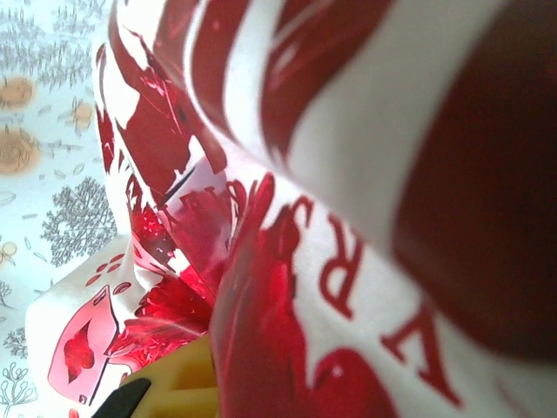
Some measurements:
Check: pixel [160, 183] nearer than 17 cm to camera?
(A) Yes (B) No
A
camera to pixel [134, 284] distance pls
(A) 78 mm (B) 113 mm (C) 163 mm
B
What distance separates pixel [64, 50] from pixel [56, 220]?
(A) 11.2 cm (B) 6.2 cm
A
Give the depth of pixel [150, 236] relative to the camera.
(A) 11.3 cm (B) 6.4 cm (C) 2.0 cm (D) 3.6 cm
A
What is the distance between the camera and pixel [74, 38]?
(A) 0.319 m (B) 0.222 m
B
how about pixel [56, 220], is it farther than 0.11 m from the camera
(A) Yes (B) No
A
